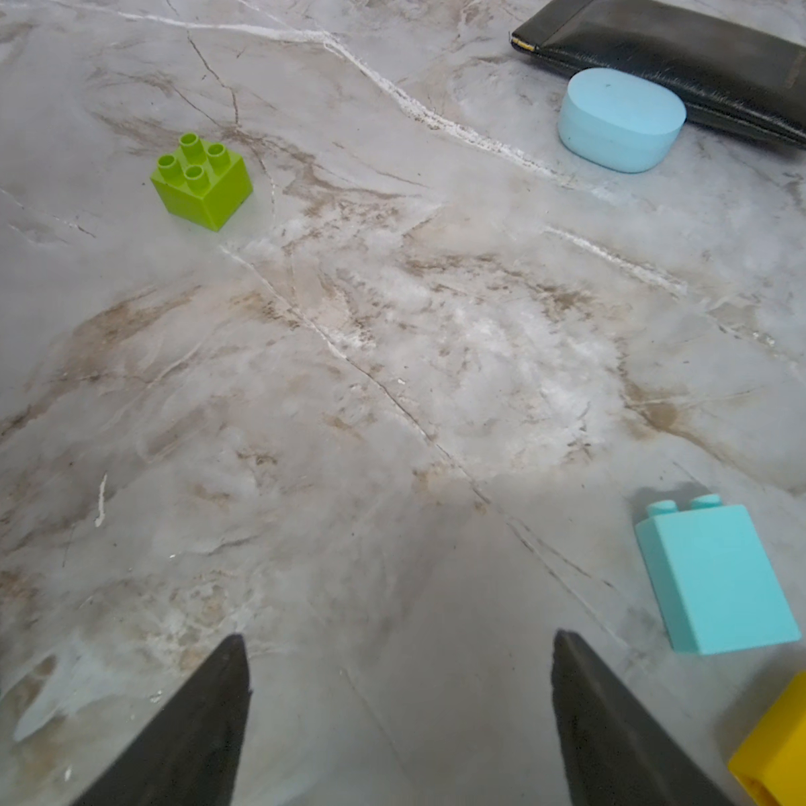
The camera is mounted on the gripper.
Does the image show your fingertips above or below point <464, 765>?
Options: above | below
above
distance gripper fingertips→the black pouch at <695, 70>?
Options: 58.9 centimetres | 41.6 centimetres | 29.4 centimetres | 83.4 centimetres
29.4 centimetres
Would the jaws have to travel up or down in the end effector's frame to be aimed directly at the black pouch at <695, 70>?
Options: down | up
up
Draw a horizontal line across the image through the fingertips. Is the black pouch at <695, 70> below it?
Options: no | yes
no
